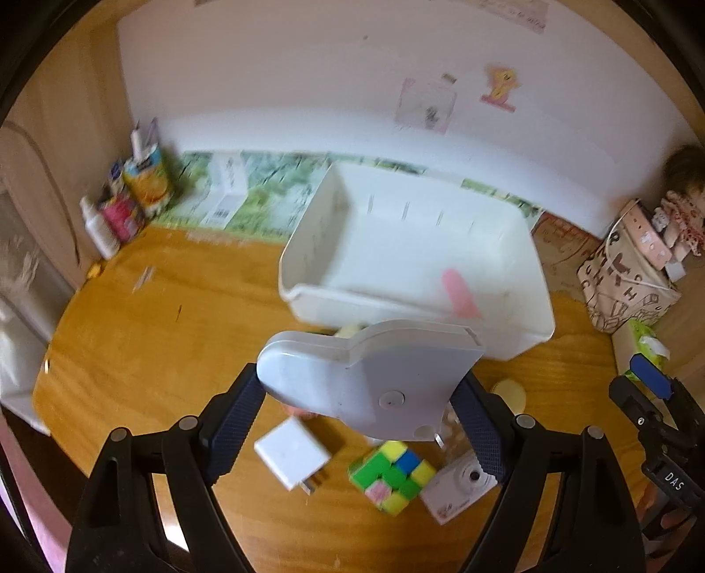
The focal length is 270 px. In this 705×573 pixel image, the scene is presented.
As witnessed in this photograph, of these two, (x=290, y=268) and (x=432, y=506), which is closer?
(x=432, y=506)

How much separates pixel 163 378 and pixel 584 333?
652 millimetres

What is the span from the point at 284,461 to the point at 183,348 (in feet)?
0.63

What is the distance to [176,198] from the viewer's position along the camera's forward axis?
45.9 centimetres

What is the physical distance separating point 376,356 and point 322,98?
14.43 inches

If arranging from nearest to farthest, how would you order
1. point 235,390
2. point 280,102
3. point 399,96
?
point 235,390 < point 399,96 < point 280,102

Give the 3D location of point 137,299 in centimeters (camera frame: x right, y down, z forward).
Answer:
(-33.4, 0.8, 32.0)

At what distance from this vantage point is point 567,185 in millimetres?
309

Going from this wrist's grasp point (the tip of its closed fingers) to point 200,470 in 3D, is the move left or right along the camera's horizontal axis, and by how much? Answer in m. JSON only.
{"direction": "left", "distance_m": 0.041}

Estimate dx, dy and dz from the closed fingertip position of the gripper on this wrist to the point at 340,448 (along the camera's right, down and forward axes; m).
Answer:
(-0.013, 0.123, 0.116)

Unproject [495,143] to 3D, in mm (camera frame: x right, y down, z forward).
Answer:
(201, -215, 302)

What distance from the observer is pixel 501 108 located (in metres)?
0.26

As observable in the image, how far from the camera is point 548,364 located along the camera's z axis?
0.31m

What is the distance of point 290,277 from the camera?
11.65 inches

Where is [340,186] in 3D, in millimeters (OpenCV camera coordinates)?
(-21, -174, 413)

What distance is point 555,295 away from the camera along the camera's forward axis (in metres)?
0.39

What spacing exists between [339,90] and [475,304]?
354mm

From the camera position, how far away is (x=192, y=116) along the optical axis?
1.085 ft

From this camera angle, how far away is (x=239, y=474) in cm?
21.7

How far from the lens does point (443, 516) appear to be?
0.620 ft

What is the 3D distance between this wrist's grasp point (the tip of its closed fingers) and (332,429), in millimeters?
167

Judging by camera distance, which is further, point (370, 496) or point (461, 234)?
point (461, 234)

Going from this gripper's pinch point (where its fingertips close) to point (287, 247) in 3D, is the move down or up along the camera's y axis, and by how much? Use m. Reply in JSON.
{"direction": "up", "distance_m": 0.084}

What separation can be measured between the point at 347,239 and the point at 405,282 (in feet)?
0.37

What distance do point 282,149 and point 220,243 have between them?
18.1 cm

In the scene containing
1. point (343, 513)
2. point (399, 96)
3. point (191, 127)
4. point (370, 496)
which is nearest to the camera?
point (370, 496)

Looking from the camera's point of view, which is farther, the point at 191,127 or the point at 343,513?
the point at 191,127
